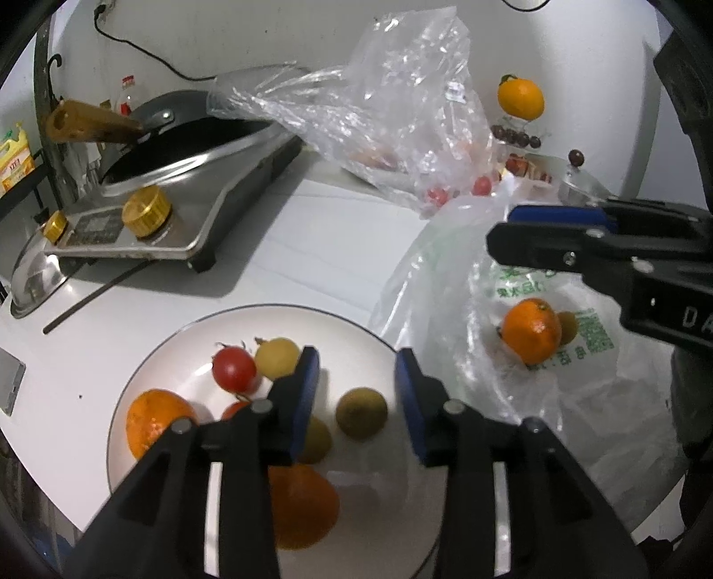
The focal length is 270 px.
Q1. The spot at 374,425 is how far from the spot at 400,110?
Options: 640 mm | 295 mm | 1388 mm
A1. 295 mm

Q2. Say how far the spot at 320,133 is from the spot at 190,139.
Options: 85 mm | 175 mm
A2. 175 mm

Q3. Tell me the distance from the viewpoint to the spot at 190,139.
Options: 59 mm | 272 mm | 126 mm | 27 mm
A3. 272 mm

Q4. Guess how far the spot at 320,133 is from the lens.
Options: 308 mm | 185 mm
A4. 308 mm

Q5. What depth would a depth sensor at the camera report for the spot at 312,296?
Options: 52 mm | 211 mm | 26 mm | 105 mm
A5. 211 mm

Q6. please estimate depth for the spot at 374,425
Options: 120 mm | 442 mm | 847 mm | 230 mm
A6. 120 mm

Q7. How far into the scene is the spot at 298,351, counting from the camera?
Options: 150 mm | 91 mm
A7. 150 mm

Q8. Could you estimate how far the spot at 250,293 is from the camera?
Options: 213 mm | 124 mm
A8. 213 mm

